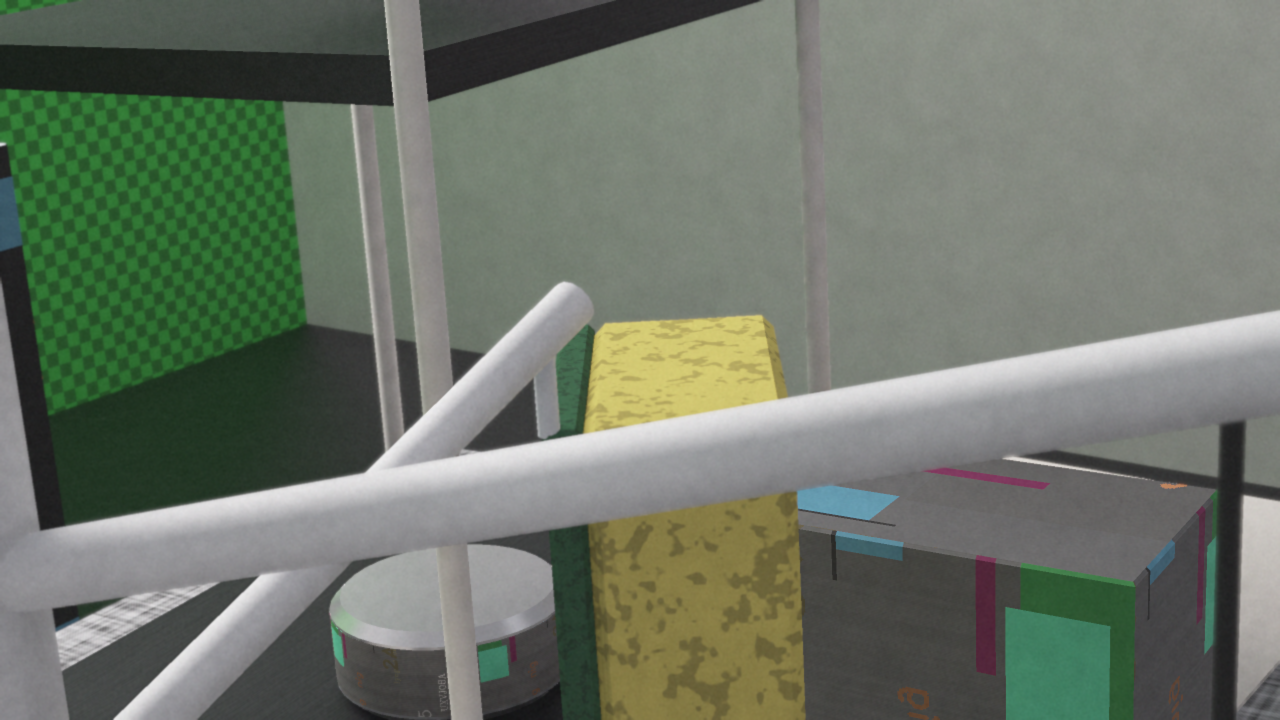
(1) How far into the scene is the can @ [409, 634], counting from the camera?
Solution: Seen from the camera, the can @ [409, 634] lies at a depth of 0.677 meters.
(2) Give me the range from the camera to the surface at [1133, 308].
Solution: From the viewpoint of this photo, the surface at [1133, 308] is 3.170 meters away.
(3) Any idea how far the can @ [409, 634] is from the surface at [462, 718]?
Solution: The distance of the can @ [409, 634] from the surface at [462, 718] is about 0.091 meters.
